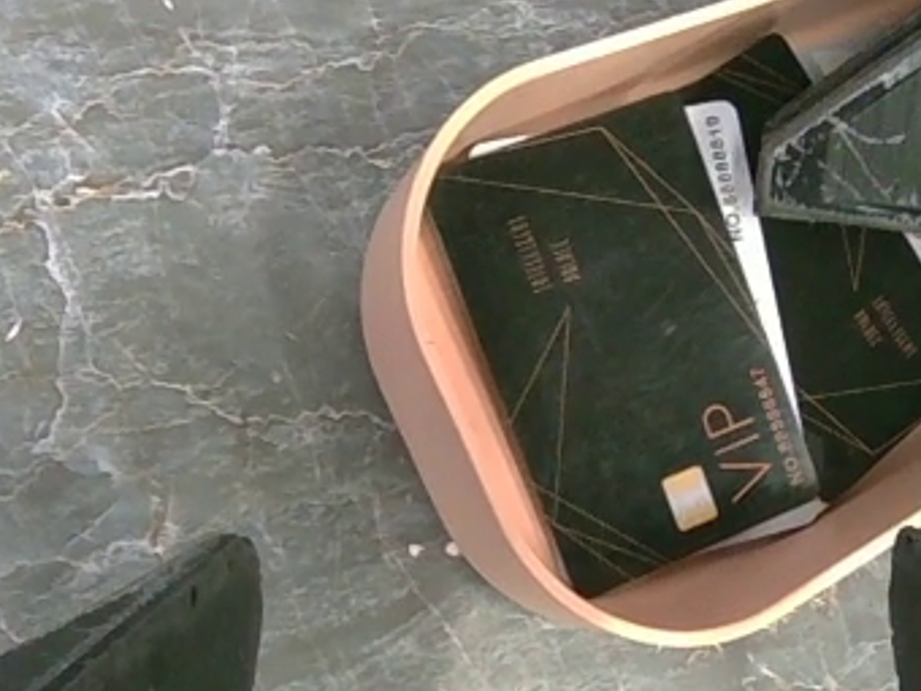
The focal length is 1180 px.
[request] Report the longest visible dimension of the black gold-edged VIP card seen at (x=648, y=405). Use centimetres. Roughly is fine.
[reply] about 8 cm
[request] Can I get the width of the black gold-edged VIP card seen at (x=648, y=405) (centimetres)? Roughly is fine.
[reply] about 5 cm
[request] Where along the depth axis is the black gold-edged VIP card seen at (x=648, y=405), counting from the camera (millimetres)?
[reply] about 225 mm
